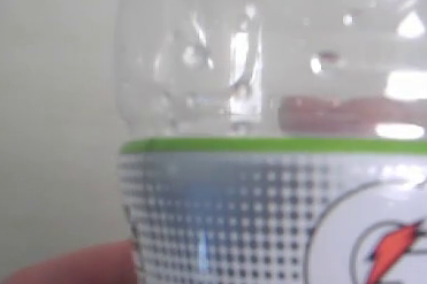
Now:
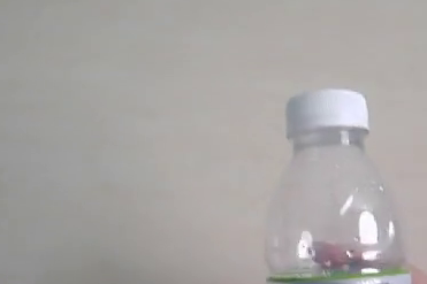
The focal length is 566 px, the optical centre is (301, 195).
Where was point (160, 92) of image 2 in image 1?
out of view
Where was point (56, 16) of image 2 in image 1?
out of view
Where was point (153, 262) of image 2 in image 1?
[39, 158]
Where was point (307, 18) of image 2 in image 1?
out of view
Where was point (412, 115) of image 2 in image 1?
out of view
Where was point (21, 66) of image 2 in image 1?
out of view
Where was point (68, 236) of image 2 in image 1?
out of view
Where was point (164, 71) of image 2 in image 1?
out of view
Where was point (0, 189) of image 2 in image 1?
out of view
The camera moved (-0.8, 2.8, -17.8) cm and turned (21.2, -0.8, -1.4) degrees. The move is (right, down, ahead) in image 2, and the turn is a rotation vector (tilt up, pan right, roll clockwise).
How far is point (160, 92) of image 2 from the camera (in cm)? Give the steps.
Same point in image 1: out of view, so can't triangulate
Depth by eye ≈ 50.4 cm
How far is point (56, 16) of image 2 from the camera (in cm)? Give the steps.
Same point in image 1: out of view, so can't triangulate
Depth by eye ≈ 53.8 cm
